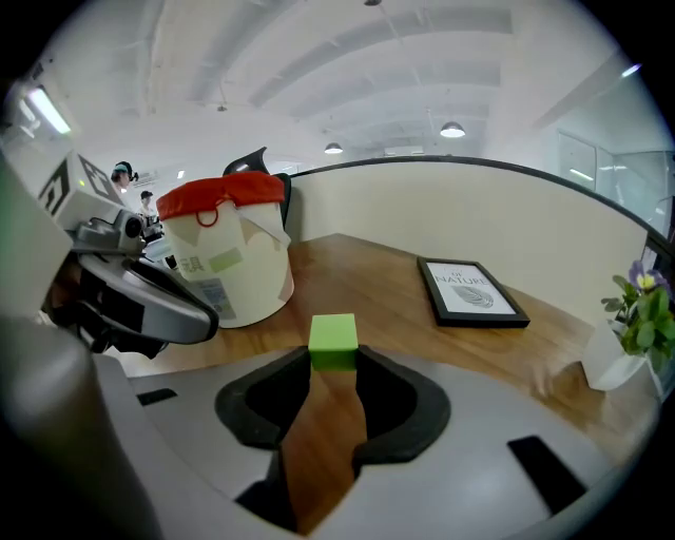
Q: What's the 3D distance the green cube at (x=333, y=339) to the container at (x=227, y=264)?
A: 15.1 cm
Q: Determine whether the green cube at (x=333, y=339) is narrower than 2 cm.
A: No
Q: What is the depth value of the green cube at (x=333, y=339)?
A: 10.0 cm
